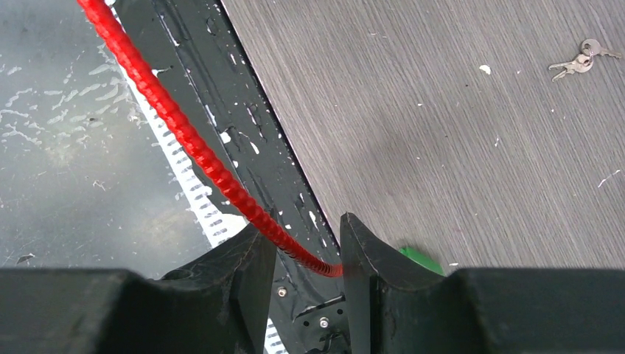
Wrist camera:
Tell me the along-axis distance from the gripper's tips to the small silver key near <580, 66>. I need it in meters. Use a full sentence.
To be level with the small silver key near <580, 66>, the gripper must still advance 0.16 metres.
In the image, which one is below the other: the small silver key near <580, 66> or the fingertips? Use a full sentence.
The fingertips appear below the small silver key near <580, 66> in the image.
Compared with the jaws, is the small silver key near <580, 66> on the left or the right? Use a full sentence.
Relative to the end effector, the small silver key near <580, 66> falls on the right.
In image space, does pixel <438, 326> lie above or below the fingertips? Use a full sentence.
Pixel <438, 326> appears below the fingertips in the picture.
